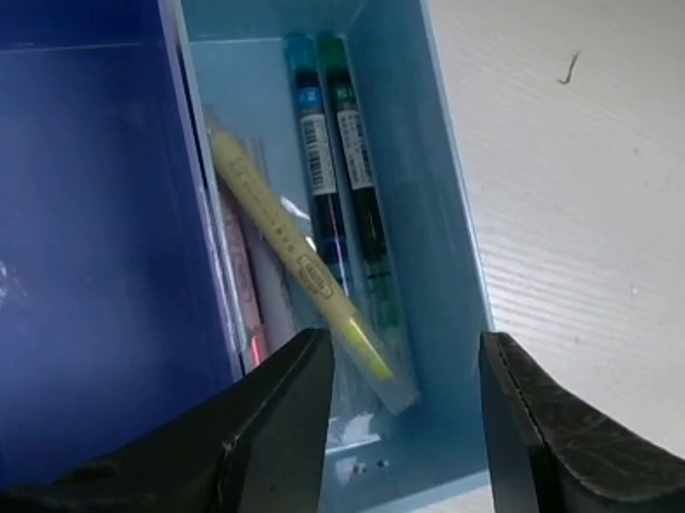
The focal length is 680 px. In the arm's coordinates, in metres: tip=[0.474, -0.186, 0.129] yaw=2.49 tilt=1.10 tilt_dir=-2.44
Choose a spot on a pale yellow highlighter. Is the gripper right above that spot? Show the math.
Pale yellow highlighter: at (235, 166)
Where the gripper would land: (302, 361)
Error right in the image ≈ -0.030 m
Error up in the image ≈ 0.063 m
Image right, in the arm's axes = (cos(yaw), sin(yaw)) = (cos(2.49), sin(2.49)) = (-0.795, 0.606)
Image up, in the arm's axes = (-sin(yaw), cos(yaw)) = (-0.606, -0.795)
Move = error right × image right + error up × image up = -0.030 × (-0.795, 0.606) + 0.063 × (-0.606, -0.795) = (-0.014, -0.068) m
Goal = tip + move = (0.474, -0.186) + (-0.014, -0.068) = (0.460, -0.254) m
Length of the move = √((-0.014)² + (-0.068)²) = 0.069 m
Lined up (within 0.02 m)? 0.069 ≥ 0.02, so no
